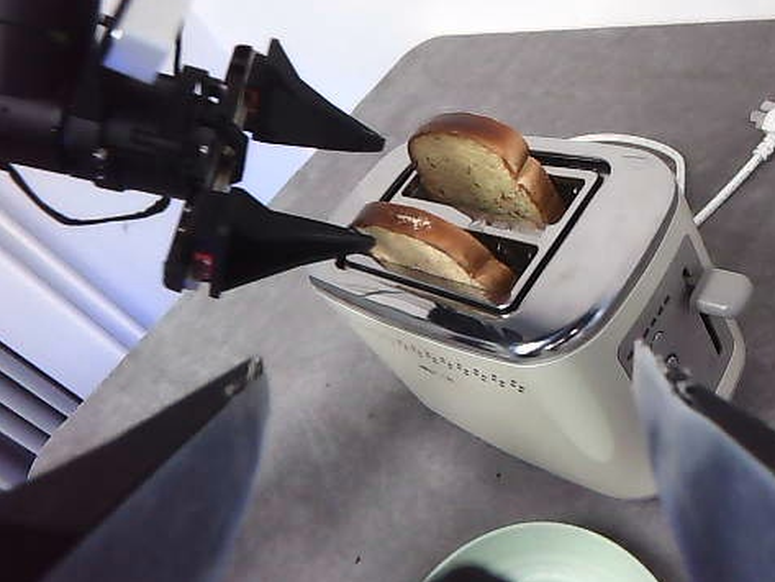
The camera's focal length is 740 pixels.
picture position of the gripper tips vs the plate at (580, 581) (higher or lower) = Higher
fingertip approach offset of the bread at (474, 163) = 32.8 centimeters
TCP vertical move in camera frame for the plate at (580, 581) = Down
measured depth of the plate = 44.7 centimeters
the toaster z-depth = 37.8 centimeters
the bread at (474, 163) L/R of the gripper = Right
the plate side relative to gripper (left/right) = Right
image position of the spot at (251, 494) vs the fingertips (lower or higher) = Lower
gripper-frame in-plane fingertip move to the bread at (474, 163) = Right 1.2 centimeters, down 5.2 centimeters
